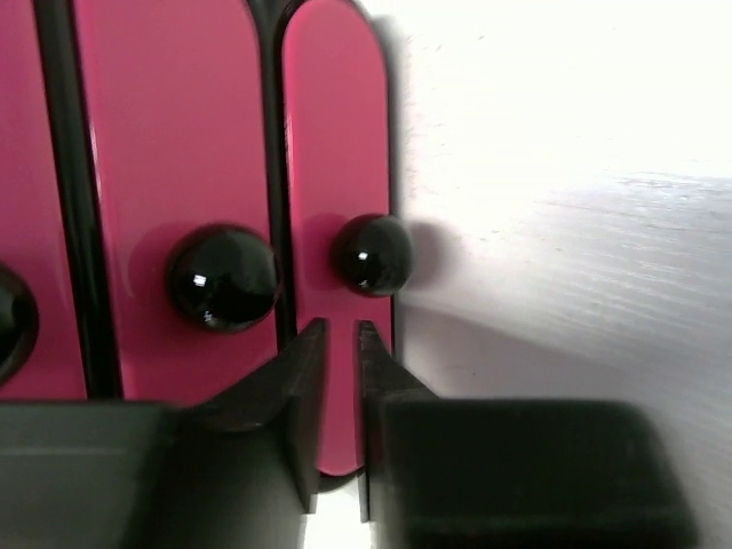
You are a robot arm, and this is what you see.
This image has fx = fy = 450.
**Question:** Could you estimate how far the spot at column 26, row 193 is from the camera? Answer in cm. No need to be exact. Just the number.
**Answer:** 9

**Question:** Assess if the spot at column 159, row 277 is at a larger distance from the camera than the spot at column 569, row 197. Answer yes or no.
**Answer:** No.

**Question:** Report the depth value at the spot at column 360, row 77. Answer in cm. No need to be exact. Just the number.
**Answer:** 15

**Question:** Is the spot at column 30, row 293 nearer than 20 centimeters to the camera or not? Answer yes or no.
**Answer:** Yes.

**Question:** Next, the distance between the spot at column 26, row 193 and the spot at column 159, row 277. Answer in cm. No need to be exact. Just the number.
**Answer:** 3

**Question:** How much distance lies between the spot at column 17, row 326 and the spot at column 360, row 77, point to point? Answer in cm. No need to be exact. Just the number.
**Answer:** 12

